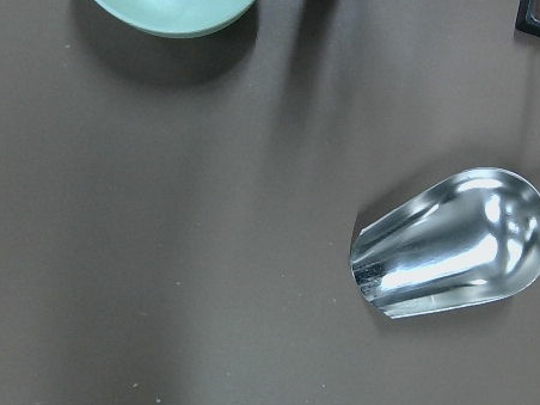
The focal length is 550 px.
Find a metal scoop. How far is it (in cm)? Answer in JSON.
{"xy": [453, 246], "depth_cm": 41.3}
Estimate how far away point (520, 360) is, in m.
0.439
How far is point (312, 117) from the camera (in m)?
0.426
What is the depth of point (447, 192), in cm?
41.2
